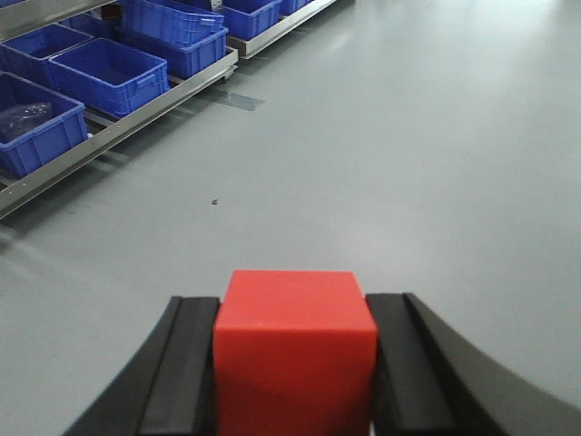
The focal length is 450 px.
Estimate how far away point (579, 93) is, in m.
2.265
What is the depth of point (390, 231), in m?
1.609
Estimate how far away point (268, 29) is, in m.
2.690
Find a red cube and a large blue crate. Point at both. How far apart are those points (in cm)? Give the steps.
Red cube: at (295, 333), depth ≈ 9.7 cm
Large blue crate: at (107, 86), depth ≈ 185.7 cm
Difference in the image plane ≈ 91.0 cm
Depth difference = 185.7 - 9.7 = 176.0 cm
Distance = sqrt(difference in the image plane^2 + depth difference^2) = sqrt(91.0^2 + 176.0^2) = 198.1 cm
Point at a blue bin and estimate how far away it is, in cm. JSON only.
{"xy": [23, 154], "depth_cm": 161.6}
